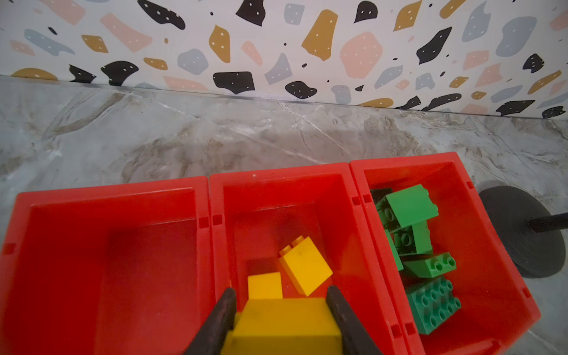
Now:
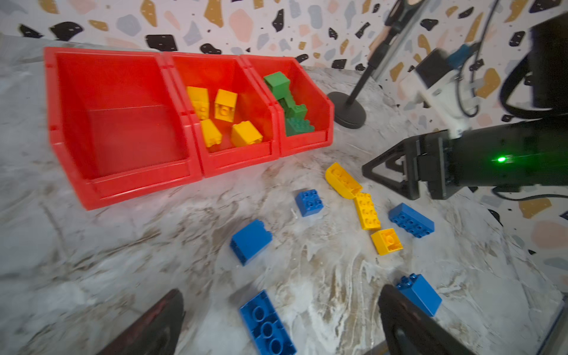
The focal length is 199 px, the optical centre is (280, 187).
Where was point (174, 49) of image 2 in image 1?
[249, 91]
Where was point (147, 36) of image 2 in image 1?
[216, 74]
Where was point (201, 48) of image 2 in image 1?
[288, 87]
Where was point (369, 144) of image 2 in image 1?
[561, 325]
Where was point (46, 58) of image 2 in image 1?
[10, 225]
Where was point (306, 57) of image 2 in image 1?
[457, 97]
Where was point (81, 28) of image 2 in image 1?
[135, 68]
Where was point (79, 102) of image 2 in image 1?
[89, 239]
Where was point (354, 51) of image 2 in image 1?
[560, 90]
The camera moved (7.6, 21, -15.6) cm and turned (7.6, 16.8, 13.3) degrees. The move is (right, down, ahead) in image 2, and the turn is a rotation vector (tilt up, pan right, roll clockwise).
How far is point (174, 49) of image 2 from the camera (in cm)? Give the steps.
Same point in image 1: (249, 91)
Lens distortion: small, but non-square pixels can throw off triangulation
Depth ≈ 44.3 cm
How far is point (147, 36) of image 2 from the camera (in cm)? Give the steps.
Same point in image 1: (216, 74)
Lens distortion: small, but non-square pixels can throw off triangulation
Depth ≈ 40.8 cm
